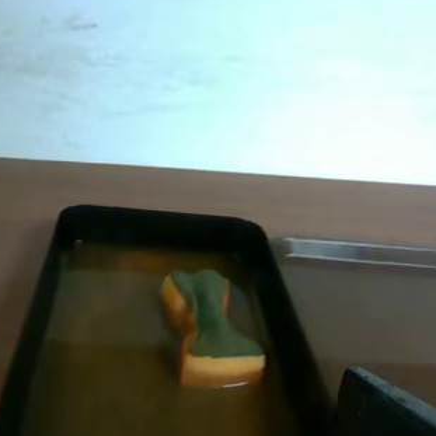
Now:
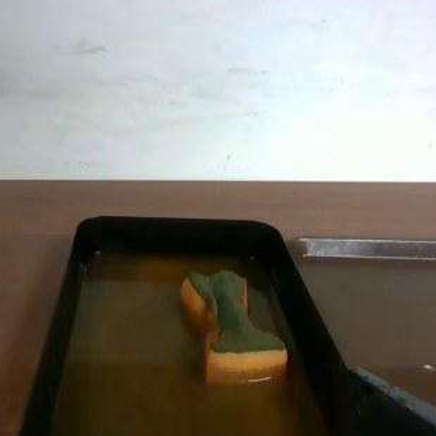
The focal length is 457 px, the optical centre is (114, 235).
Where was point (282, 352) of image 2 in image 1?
[259, 358]
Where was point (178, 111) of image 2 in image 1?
[170, 97]
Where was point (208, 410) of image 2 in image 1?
[181, 413]
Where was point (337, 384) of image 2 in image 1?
[311, 394]
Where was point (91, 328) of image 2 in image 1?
[68, 322]
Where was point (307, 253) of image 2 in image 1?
[290, 253]
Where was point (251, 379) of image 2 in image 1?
[227, 384]
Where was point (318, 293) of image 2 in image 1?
[299, 296]
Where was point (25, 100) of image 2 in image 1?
[12, 75]
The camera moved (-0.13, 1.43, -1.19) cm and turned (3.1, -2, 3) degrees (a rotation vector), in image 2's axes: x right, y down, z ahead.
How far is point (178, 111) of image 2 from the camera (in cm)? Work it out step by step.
Same point in image 1: (170, 97)
Lens distortion: small
Without the rotation = (170, 97) rotated by (-3.1, 2, -3) degrees = (179, 120)
Parallax in y = 120 - 111 = 9 px, too small to triangulate
Estimated depth ≈ 58.9 cm
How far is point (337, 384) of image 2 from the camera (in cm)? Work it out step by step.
Same point in image 1: (311, 394)
Lens distortion: small
Without the rotation = (311, 394) rotated by (-3.1, 2, -3) degrees = (344, 414)
Parallax in y = 414 - 384 = 30 px
Pixels from centre = 414 - 235 = 179 px
Depth = (focal length · move down - pixels from centre · move ahead) / parallax = (457 · 1.43 - 179 · (-1.19)) / 30 = (653.51 - (-213.01)) / 30 = 866.52 / 30 = 28.9 cm
